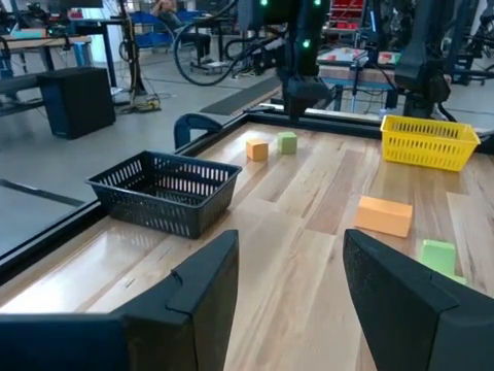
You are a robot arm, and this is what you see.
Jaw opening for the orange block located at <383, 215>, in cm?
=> Approximately 3.7 cm.
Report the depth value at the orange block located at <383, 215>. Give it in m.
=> The depth is 0.388 m.
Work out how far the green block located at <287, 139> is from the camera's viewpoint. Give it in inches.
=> 24.1 in from the camera.
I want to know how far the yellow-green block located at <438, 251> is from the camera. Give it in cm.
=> Depth: 32.4 cm.
